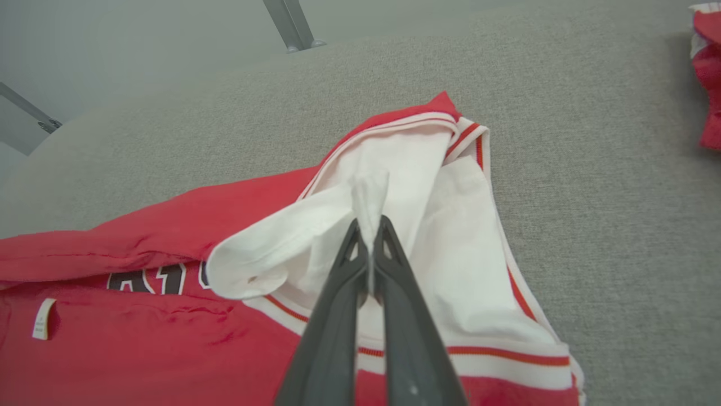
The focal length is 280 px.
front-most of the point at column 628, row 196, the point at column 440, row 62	the point at column 628, row 196
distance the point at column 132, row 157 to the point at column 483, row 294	0.370m
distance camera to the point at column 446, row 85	0.233m
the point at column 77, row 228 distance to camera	0.268m
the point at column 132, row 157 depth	0.306m
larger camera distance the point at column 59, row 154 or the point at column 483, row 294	the point at column 59, row 154
